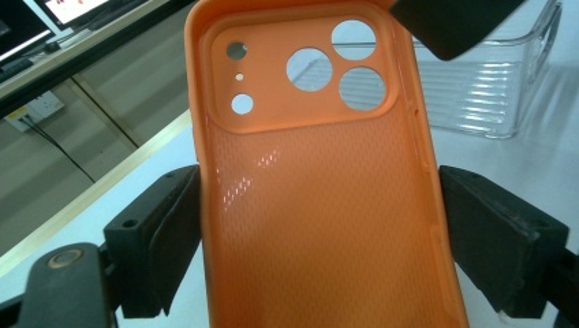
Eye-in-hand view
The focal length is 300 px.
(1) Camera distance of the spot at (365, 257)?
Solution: about 8.8 cm
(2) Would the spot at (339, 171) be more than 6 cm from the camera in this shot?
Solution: yes
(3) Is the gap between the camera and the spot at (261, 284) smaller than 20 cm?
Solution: yes
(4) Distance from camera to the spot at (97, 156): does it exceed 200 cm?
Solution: no
